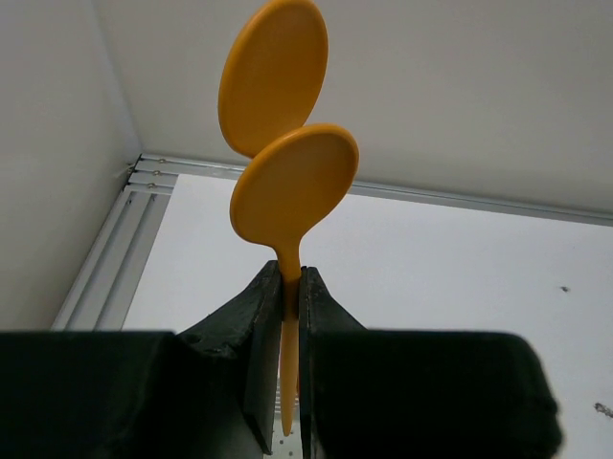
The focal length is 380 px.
(1) In this image, is point <149, 208> over 1 m away from the camera?
A) Yes B) No
Solution: B)
(2) Which of point <443, 110> and point <48, 306> is at the front, depth-wise?
A) point <443, 110> B) point <48, 306>
Solution: B)
(3) Am I right that point <488, 146> is closer to the camera than point <521, 54>, or not?
A) Yes B) No
Solution: B)
